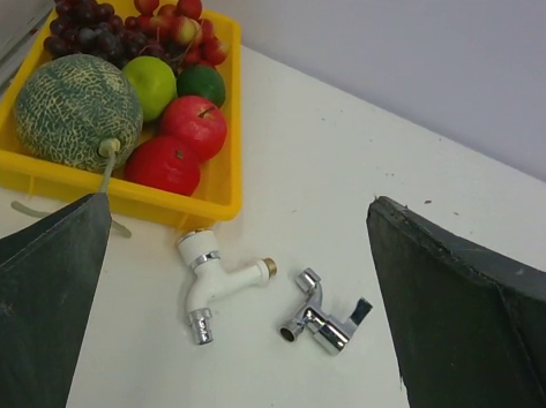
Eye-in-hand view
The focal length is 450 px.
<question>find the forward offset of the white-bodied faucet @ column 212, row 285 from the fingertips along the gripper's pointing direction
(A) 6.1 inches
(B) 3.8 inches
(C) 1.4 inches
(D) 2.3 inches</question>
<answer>B</answer>
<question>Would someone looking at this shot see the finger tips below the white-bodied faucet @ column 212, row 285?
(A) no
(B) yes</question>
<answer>A</answer>
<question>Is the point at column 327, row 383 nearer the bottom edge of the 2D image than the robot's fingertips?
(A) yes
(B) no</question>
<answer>A</answer>
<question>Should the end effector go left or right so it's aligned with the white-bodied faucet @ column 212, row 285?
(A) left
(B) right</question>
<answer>A</answer>
